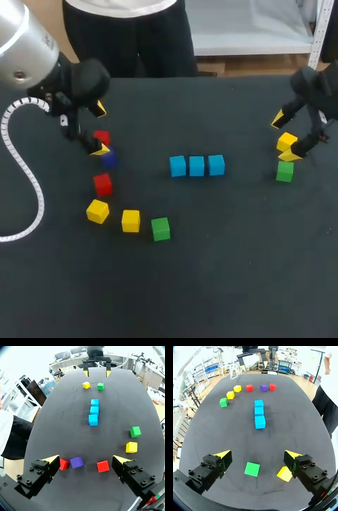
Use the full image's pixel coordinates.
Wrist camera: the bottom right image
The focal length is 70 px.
Operator: Distance, the green cube at <252, 469> to the spot at <291, 383> in cm?
Robot: The distance is about 60.4 centimeters.
Operator: Between the spot at <211, 375> and the yellow cube at <285, 474>, how far is it in cm?
Robot: Somewhere around 503.2 centimeters.
Operator: Using depth, how far is the spot at <284, 374> from the spot at <238, 486> in cm?
Robot: That's roughly 402.6 centimeters.
Operator: From the camera, how far is the green cube at <252, 469> in cm?
Robot: Approximately 14.6 centimeters.
Operator: How far away from the viewer does the yellow cube at <285, 474> sit in cm?
Robot: 13.5 centimeters or so.
Operator: Depth of the spot at <291, 383> from the viewer in cm?
Robot: It's about 43.7 centimeters away.
Operator: the depth at the spot at <284, 374> in cm?
Robot: 263.5 centimeters from the camera.
Operator: what's the real distance the spot at <245, 381> to the spot at <257, 488>
In cm, please.
Robot: Somewhere around 58.0 centimeters.
